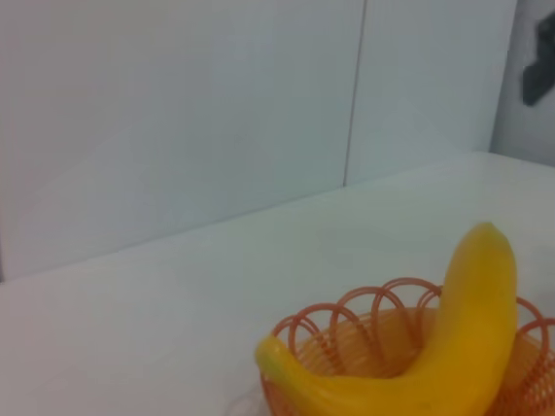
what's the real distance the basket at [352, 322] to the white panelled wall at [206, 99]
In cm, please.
Approx. 25.4cm
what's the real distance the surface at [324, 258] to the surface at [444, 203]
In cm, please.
Approx. 21.4cm
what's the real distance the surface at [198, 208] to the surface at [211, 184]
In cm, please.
Approx. 2.4cm
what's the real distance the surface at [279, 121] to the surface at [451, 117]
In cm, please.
Approx. 33.2cm
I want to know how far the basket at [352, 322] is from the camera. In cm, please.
Approx. 31.4cm
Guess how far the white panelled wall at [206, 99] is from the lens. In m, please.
Approx. 0.493m
